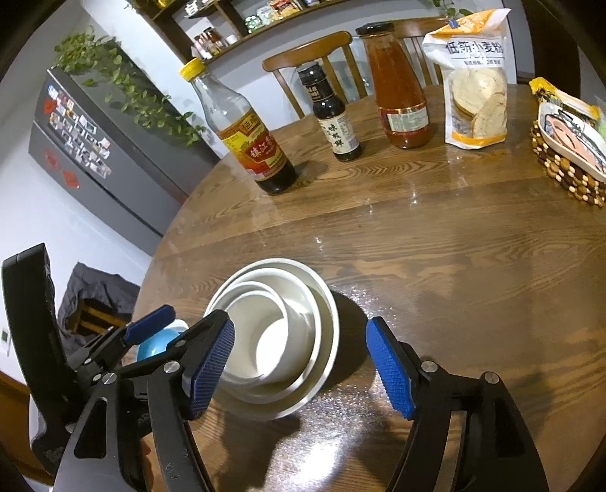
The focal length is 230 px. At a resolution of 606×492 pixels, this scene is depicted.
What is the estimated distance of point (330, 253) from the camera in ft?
0.854

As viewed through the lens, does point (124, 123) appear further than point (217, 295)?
Yes

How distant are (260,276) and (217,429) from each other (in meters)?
0.191

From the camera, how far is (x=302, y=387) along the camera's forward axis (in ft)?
0.479

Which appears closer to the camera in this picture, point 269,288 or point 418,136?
point 269,288

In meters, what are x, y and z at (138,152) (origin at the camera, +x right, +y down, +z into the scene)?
(-0.794, -0.524, 0.852)

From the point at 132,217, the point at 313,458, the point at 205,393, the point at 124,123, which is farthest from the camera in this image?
the point at 132,217

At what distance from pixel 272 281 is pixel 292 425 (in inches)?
5.55

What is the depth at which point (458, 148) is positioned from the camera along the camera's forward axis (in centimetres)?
24.8

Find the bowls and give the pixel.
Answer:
[280,333]

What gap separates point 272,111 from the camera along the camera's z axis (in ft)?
3.937

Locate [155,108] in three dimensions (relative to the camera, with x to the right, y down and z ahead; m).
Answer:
(-0.768, -0.798, 0.861)

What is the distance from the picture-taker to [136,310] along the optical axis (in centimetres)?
41.3

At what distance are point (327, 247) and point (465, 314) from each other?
6.49 inches

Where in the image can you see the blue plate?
(155,346)

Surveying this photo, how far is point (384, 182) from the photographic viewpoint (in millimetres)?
276

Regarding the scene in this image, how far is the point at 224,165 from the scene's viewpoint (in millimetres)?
545

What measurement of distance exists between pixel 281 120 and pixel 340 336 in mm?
1400

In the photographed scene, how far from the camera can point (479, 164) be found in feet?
0.723
